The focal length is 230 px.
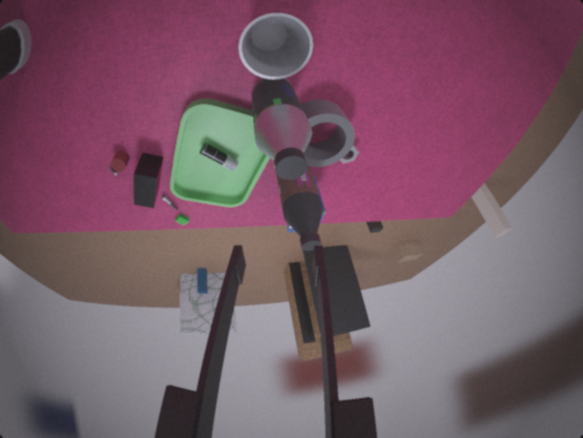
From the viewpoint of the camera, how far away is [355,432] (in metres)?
0.044

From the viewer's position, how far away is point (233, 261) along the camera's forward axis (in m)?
0.110

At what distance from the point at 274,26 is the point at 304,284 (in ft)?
8.832

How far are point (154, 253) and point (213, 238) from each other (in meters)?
0.763

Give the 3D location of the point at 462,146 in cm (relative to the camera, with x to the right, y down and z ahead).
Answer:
(44.2, -18.7, 44.4)

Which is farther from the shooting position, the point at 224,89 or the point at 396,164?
the point at 396,164

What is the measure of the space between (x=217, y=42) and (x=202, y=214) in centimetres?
38.4

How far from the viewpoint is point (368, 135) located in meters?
0.396

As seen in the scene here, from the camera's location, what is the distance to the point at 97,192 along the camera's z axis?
1.219 feet

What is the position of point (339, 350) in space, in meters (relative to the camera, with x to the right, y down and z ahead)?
(0.553, 1.522, 2.260)

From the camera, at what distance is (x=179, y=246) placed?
208.5 centimetres

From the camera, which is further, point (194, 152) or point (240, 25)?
point (194, 152)

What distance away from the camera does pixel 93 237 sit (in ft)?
5.500

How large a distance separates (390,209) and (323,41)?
20.43 inches

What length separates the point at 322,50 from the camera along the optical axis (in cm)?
25.2

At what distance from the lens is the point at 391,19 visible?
0.686 feet

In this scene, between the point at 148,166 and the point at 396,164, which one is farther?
the point at 396,164
